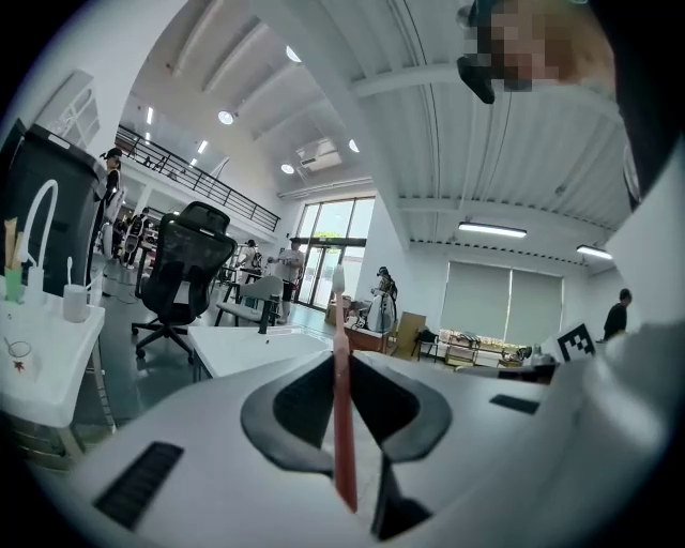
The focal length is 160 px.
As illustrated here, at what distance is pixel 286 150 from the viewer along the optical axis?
494.8 cm

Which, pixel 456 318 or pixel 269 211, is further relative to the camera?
pixel 269 211

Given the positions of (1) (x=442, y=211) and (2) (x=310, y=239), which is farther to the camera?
(2) (x=310, y=239)

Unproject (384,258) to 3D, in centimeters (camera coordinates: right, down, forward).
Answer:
(126.0, -38.5, 445.9)

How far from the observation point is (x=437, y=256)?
389.3 centimetres

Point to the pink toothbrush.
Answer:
(345,450)

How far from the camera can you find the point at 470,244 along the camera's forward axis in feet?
11.04

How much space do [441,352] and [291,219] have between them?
6.70 metres

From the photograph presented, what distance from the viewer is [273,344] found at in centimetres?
69.4

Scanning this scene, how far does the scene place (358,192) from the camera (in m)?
5.14

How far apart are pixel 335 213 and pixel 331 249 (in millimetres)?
1427

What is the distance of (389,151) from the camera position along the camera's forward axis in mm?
1663

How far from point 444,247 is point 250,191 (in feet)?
22.42

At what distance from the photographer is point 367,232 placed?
511.1cm

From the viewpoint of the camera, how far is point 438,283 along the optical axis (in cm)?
379.4

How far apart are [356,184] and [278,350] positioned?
5.64 meters

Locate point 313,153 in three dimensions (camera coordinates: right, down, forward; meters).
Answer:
(-0.836, -3.662, 4.290)

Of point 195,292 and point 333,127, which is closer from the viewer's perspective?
point 195,292
